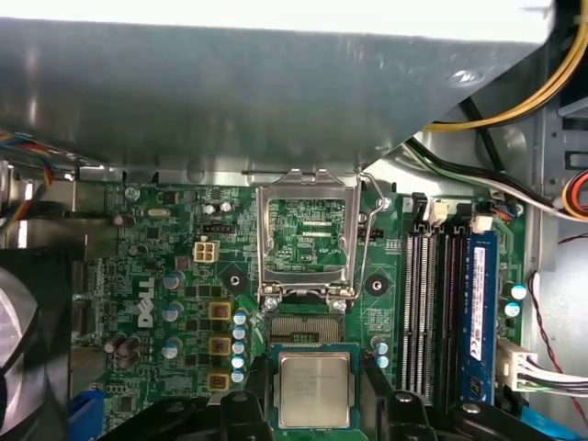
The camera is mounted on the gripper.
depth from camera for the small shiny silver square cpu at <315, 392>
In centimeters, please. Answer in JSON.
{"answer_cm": 15}

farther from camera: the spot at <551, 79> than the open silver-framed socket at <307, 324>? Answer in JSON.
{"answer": false}

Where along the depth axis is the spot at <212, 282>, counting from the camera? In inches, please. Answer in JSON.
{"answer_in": 8}

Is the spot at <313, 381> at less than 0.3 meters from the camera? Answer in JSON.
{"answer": true}

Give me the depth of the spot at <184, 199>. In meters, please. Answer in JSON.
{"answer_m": 0.19}

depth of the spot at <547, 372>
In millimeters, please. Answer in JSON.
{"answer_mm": 162}

